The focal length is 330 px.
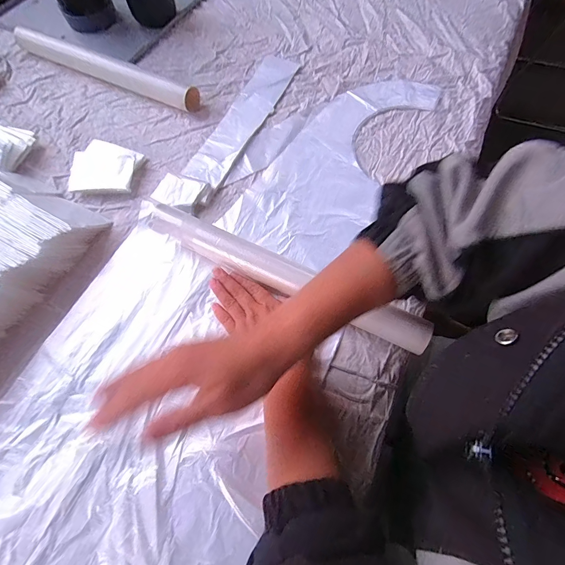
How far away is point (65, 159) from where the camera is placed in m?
0.514

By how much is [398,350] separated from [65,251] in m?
0.420

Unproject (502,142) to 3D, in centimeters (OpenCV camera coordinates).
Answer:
(93.8, -59.4, 133.5)

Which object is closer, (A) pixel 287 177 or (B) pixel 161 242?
(B) pixel 161 242

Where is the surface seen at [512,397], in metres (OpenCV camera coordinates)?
(0.113, 0.056, 0.155)

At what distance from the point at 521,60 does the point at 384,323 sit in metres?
1.692

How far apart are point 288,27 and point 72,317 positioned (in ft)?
2.090

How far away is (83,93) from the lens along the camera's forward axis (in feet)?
1.877

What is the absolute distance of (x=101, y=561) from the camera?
30.1 cm

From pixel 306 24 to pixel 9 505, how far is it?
32.40 inches

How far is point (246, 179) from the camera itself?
0.482 meters

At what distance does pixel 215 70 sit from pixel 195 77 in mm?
37

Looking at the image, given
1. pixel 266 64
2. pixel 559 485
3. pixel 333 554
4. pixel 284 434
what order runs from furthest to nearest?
pixel 266 64
pixel 284 434
pixel 333 554
pixel 559 485

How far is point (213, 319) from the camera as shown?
392 millimetres

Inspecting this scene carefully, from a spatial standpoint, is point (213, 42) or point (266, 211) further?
point (213, 42)

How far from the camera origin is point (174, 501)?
0.319m

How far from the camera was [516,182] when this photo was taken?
219 mm

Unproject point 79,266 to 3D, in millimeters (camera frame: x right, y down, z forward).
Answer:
(-261, -21, 434)

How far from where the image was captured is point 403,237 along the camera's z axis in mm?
262

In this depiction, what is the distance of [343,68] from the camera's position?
0.573 meters

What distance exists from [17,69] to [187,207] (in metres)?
0.462

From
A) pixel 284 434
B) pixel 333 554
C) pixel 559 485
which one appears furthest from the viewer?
pixel 284 434

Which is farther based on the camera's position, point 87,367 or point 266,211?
point 266,211
